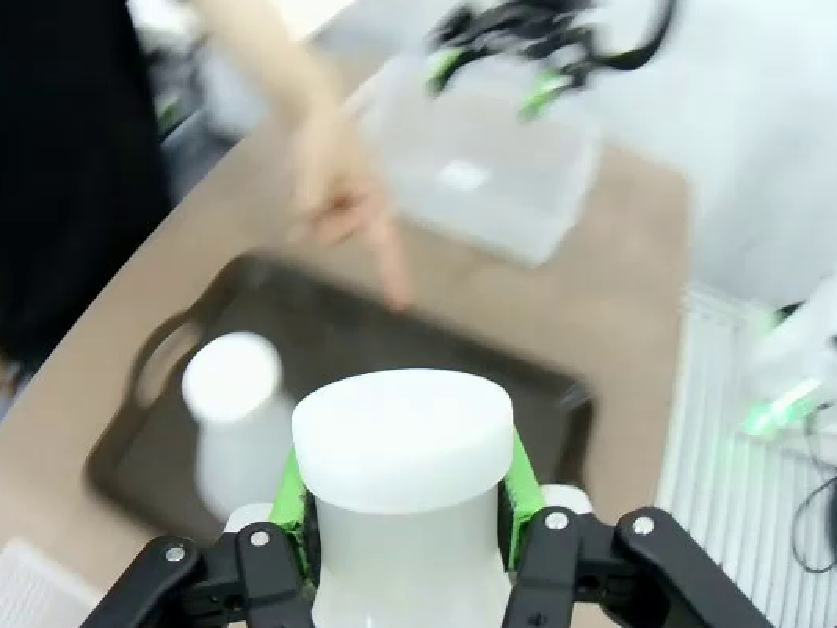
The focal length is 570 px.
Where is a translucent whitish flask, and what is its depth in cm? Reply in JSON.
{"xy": [403, 450], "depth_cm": 10.2}
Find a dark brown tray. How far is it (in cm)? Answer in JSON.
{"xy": [329, 332], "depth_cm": 55.1}
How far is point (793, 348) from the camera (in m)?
0.651
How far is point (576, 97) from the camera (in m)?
1.412
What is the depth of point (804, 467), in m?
0.656
